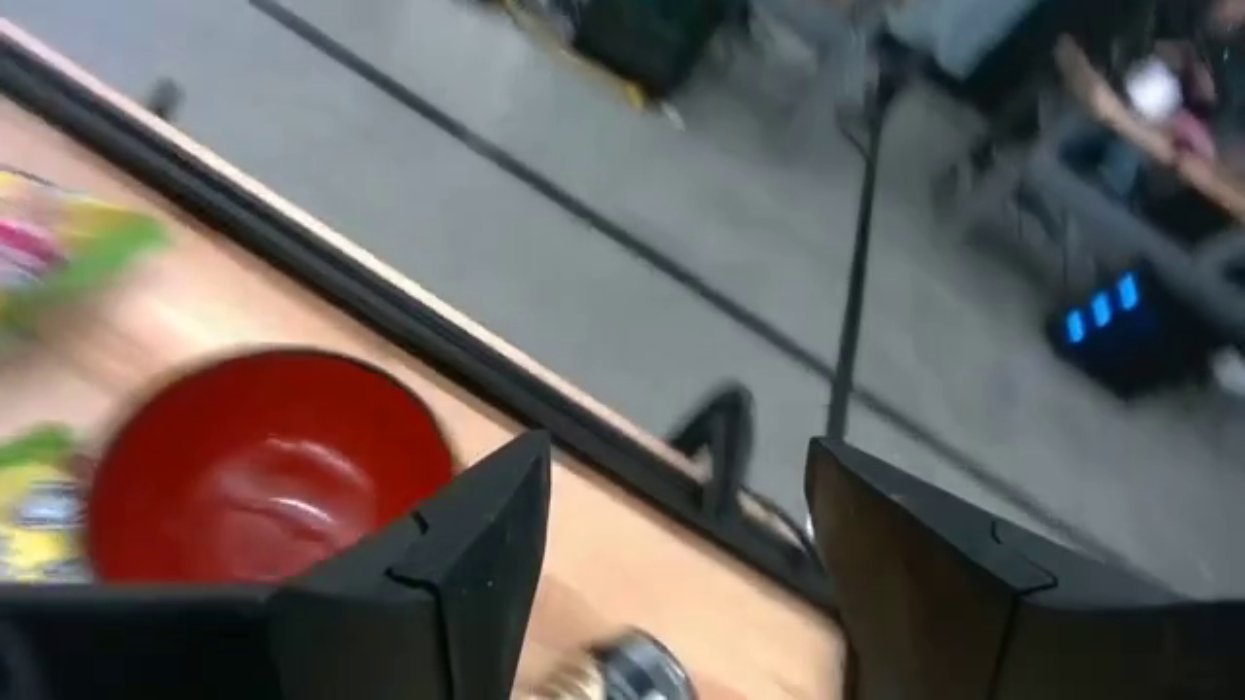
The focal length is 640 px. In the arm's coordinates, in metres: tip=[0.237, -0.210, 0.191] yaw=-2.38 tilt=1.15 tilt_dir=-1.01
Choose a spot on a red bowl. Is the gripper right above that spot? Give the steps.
Red bowl: at (263, 467)
Where the gripper would land: below the picture
Gap right in the picture ≈ -0.087 m
Gap up in the picture ≈ 0.070 m
Picture right, in the arm's axes = (cos(yaw), sin(yaw)) = (cos(-2.38), sin(-2.38)) = (-0.724, -0.690)
Picture up, in the arm's axes = (-sin(yaw), cos(yaw)) = (0.690, -0.724)
Move = gap right * picture right + gap up * picture up = -0.087 * (-0.724, -0.690) + 0.070 * (0.690, -0.724) = (0.111, 0.009) m
New position = tip + move = (0.237, -0.210) + (0.111, 0.009) = (0.348, -0.201) m
Distance to move = sqrt(0.111^2 + 0.009^2) = 0.111 m
Lined up (within 0.02 m)? 0.111 >= 0.02, so no
